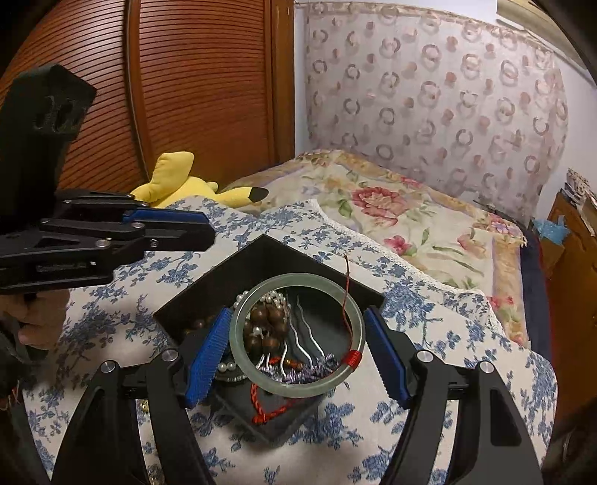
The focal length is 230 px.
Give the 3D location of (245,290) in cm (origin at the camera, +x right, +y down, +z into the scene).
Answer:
(-5.2, 3.9, 22.5)

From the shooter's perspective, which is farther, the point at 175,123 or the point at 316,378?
the point at 175,123

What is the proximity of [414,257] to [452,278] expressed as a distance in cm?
14.5

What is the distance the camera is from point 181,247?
0.119m

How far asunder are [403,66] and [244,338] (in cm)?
198.4

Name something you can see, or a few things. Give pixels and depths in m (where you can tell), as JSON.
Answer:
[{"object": "pale green jade bangle", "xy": [299, 388]}, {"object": "wooden wardrobe", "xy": [187, 82], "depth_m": 0.635}, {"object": "red cord", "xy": [259, 419]}, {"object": "black jewelry tray", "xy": [261, 254], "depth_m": 0.220}]

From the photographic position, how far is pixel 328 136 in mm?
1939

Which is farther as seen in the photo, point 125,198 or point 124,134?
point 124,134

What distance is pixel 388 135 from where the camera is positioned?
1.623 metres

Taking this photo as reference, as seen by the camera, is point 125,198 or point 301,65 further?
point 301,65

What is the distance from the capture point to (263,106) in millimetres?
1024

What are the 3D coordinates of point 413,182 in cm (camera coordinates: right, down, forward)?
(62.7, -37.2, 108.8)

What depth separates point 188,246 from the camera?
0.124 meters

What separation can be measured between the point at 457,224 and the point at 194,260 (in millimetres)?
1004

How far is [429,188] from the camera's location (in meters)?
1.046

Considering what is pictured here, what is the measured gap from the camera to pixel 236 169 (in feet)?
3.512

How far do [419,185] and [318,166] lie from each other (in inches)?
22.01

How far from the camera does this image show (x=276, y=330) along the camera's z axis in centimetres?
17.8
